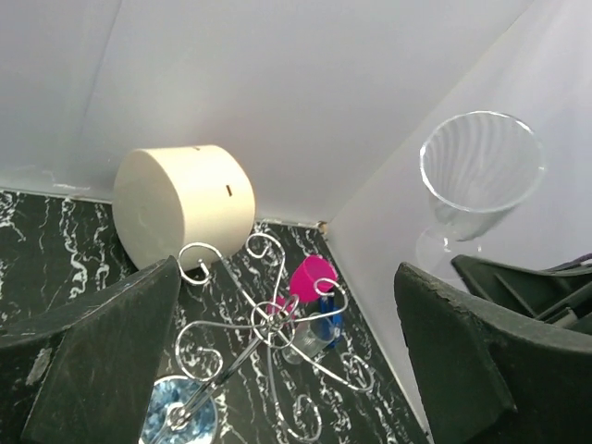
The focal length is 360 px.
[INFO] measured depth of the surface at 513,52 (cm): 82.3
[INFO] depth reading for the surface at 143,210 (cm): 65.3
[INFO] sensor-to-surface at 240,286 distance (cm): 83.8
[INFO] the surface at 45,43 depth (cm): 56.6
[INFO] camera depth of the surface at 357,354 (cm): 90.3
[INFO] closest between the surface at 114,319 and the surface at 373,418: surface at 114,319
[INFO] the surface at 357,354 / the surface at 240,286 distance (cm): 34.2
